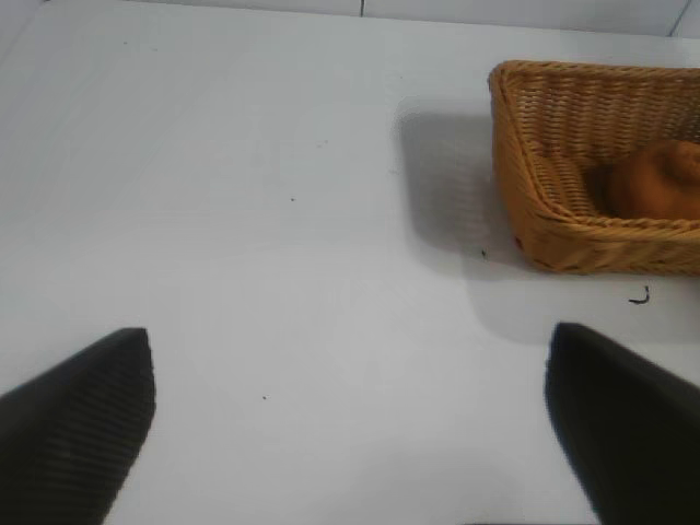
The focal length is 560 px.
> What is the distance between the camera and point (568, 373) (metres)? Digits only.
0.114
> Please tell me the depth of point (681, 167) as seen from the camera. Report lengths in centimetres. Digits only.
47.0
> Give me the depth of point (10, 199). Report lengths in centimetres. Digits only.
49.9
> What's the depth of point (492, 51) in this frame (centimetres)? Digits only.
70.5
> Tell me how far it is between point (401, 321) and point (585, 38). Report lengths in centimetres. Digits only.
52.5
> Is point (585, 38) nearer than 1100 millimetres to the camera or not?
yes
